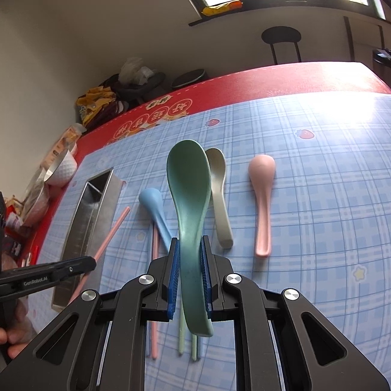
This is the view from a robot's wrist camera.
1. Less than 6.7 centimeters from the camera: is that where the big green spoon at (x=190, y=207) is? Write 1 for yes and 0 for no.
0
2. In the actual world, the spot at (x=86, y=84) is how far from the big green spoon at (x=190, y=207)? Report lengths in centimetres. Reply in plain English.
The distance from the spot at (x=86, y=84) to the big green spoon at (x=190, y=207) is 137.7 centimeters.
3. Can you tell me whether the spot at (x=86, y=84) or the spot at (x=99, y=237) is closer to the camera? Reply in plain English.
In the comparison between the spot at (x=86, y=84) and the spot at (x=99, y=237), the closer to the camera is the spot at (x=99, y=237).
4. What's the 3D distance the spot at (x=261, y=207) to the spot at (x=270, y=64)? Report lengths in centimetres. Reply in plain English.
The spot at (x=261, y=207) and the spot at (x=270, y=64) sit about 118.7 centimeters from each other.
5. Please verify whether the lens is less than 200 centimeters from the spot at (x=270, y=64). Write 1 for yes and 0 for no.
1
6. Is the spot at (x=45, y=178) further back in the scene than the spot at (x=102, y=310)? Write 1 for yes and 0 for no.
1
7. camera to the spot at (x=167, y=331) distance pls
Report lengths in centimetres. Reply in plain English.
Along the camera's viewing axis, the spot at (x=167, y=331) is 16.8 centimeters out.
